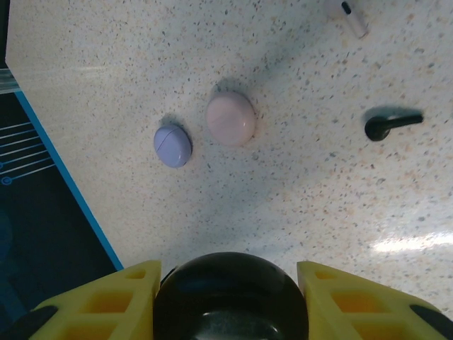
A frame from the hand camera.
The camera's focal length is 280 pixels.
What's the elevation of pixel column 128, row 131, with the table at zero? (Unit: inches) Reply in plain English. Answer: Relative to the table, the height of pixel column 128, row 131 is 0.0 inches.
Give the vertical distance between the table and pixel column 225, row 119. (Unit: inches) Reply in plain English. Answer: Relative to the table, the height of pixel column 225, row 119 is 0.8 inches.
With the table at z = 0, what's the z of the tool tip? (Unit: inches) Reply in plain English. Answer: The fingertips are 6.0 inches off the table.
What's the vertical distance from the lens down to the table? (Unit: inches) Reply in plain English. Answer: The lens's height over the table is 8.1 inches.
